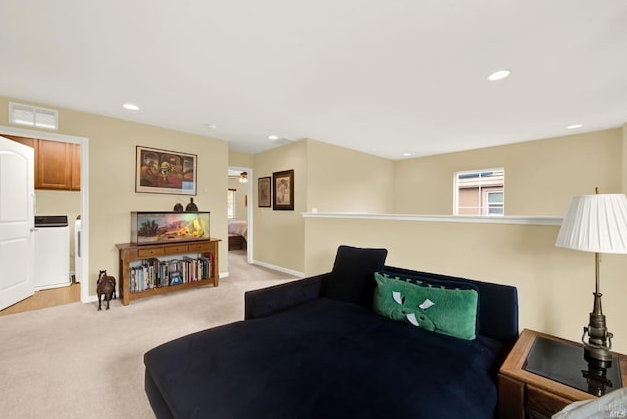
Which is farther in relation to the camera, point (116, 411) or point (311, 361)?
point (116, 411)

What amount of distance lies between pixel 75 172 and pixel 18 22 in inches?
140

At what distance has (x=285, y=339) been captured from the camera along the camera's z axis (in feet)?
4.87

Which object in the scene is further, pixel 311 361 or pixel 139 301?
pixel 139 301

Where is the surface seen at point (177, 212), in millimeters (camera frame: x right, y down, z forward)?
(-1994, 42, 3929)

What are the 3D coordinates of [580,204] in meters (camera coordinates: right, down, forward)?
(1.33, -0.03, 1.33)

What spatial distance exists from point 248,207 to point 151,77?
358 centimetres

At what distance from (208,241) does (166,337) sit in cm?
171

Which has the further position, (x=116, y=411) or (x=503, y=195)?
(x=503, y=195)

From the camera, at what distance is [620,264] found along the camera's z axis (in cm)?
173

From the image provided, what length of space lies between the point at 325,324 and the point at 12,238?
407 centimetres

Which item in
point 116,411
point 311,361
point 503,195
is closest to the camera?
point 311,361

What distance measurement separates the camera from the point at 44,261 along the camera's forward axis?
3966 millimetres

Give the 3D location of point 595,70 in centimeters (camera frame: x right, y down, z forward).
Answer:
(244, -121, 232)

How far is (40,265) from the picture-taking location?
3.93 metres

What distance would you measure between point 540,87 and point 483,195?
321cm

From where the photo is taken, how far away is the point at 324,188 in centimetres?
493

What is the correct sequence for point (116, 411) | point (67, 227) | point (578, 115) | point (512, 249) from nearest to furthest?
point (116, 411) < point (512, 249) < point (578, 115) < point (67, 227)

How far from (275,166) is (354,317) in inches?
156

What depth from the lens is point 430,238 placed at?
265 centimetres

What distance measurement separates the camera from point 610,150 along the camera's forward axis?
13.2 feet

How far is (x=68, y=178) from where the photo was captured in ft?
14.8

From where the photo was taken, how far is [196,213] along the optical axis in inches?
162
